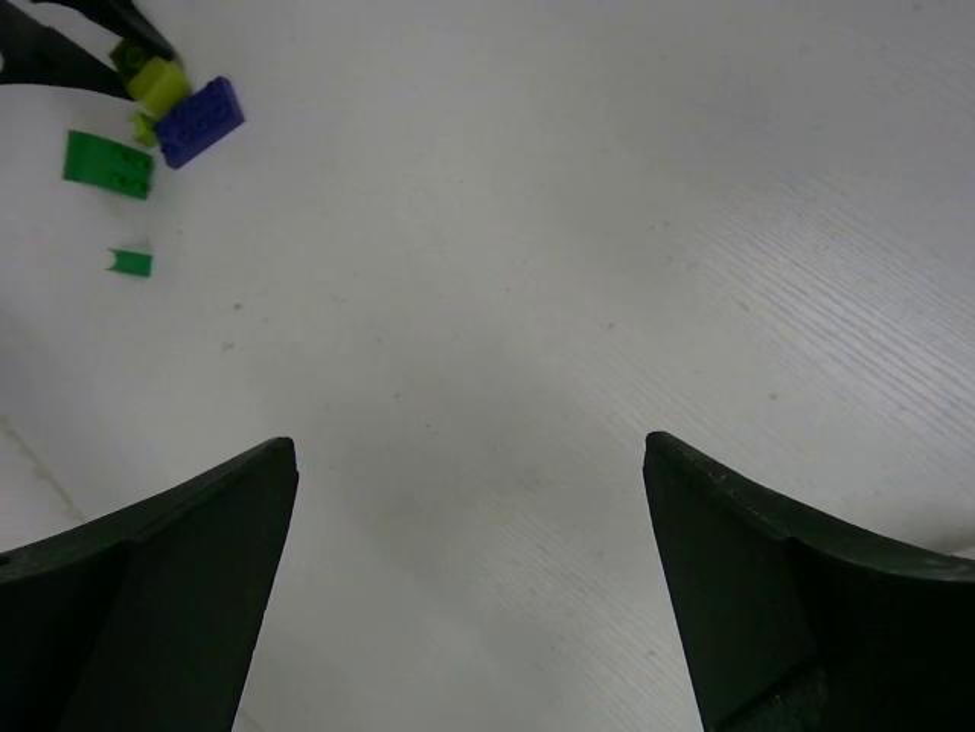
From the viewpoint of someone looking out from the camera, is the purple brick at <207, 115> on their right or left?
Left.
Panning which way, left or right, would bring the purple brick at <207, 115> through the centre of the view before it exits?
Left.
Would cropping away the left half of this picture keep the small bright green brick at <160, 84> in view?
No.
